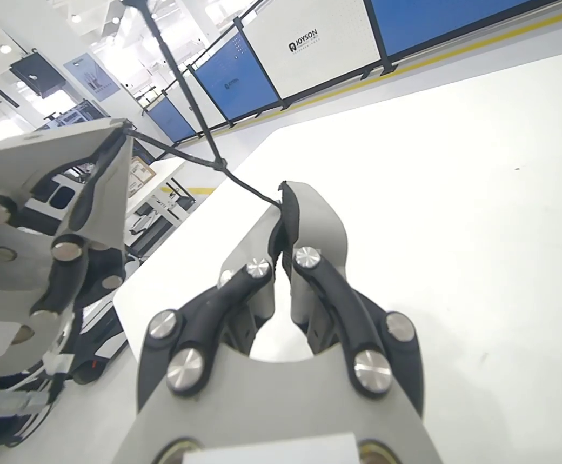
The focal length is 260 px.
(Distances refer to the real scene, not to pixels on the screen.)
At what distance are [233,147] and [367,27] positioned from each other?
5.987 ft

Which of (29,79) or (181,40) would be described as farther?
(181,40)

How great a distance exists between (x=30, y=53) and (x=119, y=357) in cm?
439.2

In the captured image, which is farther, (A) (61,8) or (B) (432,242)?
(A) (61,8)

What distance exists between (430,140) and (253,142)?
8.436 feet

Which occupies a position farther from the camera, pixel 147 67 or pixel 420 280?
pixel 147 67

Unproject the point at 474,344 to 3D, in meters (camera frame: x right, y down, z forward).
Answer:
(0.129, 0.073, 0.168)

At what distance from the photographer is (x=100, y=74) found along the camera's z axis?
3.594m

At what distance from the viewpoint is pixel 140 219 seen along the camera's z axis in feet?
7.719

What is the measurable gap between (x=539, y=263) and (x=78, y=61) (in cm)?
521.2

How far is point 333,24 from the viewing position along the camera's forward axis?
75.77 inches

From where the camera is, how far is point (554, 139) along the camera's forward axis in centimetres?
21.6

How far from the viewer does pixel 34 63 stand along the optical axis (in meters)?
3.248

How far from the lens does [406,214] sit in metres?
0.260

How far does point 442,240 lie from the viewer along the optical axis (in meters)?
0.221

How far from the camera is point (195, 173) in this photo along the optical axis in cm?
299.2

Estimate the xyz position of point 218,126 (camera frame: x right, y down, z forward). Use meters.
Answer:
(-1.006, -1.779, 3.952)

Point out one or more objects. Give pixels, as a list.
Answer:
- held zip tie (217,165)
